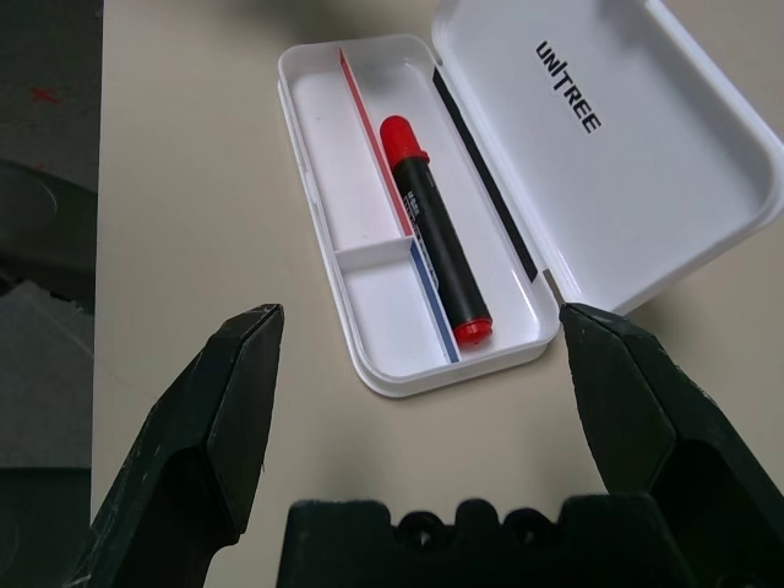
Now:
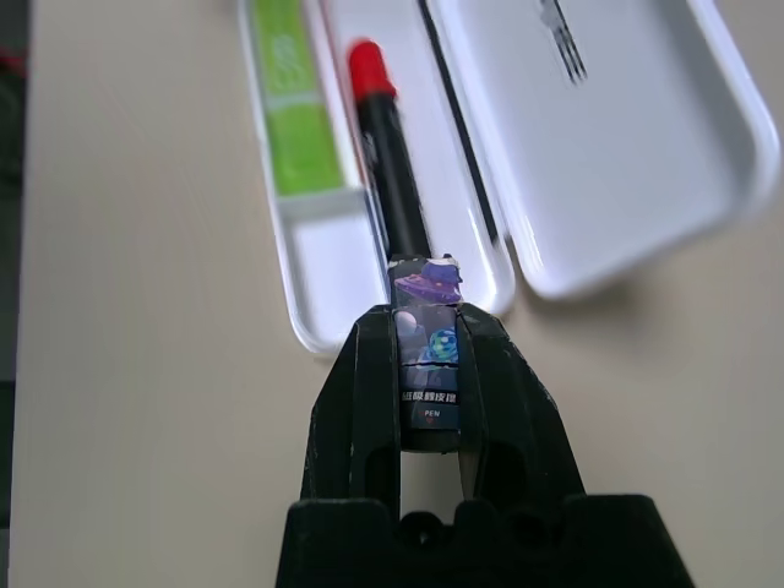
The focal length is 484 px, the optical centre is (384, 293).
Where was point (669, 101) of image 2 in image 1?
[680, 135]
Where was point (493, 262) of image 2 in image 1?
[532, 297]
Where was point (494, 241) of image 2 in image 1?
[532, 277]
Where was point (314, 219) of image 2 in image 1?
[366, 269]
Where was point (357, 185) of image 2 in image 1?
[403, 236]
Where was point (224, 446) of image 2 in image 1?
[299, 487]
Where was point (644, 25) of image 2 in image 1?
[647, 79]
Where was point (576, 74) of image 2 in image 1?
[590, 124]
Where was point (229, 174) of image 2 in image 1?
[283, 236]
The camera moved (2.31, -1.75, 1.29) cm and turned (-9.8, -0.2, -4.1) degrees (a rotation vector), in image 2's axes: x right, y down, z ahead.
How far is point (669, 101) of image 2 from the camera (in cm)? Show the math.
Same point in image 1: (680, 135)
Lens distortion: small
Without the rotation = (680, 135) rotated by (9.8, 0.2, 4.1) degrees = (718, 61)
Disparity in x = 718 − 669 = 49 px
Pixels from centre = 718 − 384 = 334 px
Depth = (focal length × move right − pixels from centre × move ahead) / disparity = (484 × 2.31 − 334 × 1.29) / 49 = (1118.04 − 430.86) / 49 = 687.18 / 49 = 14.0 cm
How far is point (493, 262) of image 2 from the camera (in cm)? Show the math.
Same point in image 1: (532, 297)
Lens distortion: small
Without the rotation = (532, 297) rotated by (9.8, 0.2, 4.1) degrees = (538, 224)
Disparity in x = 538 − 493 = 45 px
Pixels from centre = 538 − 384 = 154 px
Depth = (focal length × move right − pixels from centre × move ahead) / disparity = (484 × 2.31 − 154 × 1.29) / 45 = (1118.04 − 198.66) / 45 = 919.38 / 45 = 20.4 cm
